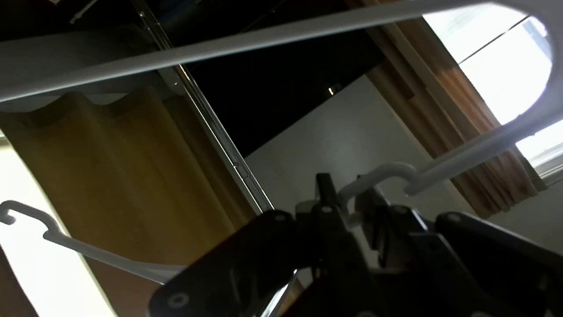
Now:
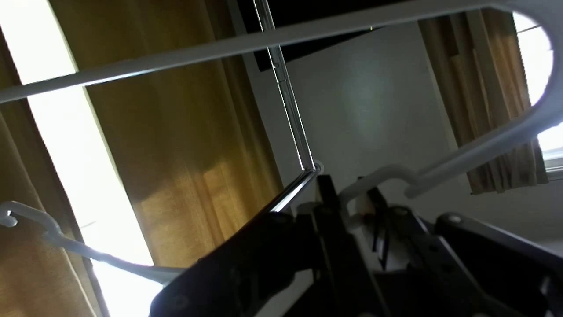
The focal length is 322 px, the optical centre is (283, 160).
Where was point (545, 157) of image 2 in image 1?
[534, 165]
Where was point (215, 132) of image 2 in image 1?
[207, 231]
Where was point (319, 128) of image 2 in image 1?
[311, 196]
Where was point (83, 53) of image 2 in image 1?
[60, 194]
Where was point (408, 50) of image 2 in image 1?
[369, 104]
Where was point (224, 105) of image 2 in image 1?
[210, 203]
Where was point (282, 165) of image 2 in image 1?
hidden
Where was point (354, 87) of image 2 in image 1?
[331, 149]
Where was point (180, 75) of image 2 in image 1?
[161, 187]
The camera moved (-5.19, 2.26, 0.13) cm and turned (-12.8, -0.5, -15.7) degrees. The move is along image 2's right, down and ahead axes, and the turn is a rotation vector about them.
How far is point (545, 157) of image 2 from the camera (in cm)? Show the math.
Match in image 1: (534, 165)
Lens distortion: small
Corrected for the turn = (534, 165) rotated by (12.8, 0.5, 15.7) degrees = (537, 162)
Parallax in x = 537 − 545 = -8 px, too small to triangulate
Depth ≈ 191.5 cm
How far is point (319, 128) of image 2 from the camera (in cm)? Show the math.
Match in image 1: (311, 196)
Lens distortion: small
Corrected for the turn = (311, 196) rotated by (12.8, 0.5, 15.7) degrees = (313, 131)
Parallax in x = 313 − 319 = -6 px, too small to triangulate
Depth ≈ 252.4 cm
